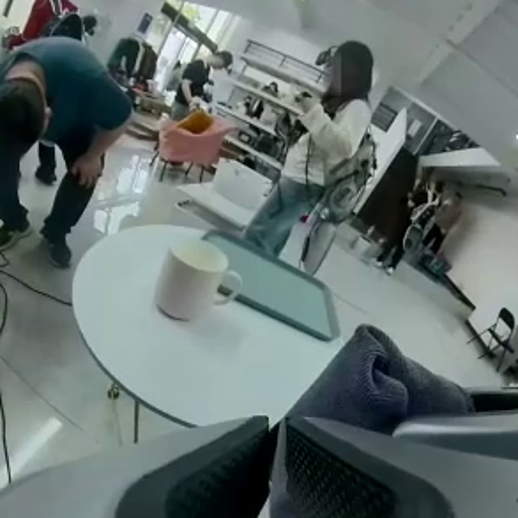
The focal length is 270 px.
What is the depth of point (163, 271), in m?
0.335
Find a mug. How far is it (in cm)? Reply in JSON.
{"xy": [193, 273], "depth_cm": 31.7}
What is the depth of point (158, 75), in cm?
450.2
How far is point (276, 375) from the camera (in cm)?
36.2
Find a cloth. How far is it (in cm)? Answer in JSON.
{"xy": [373, 389], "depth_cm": 10.5}
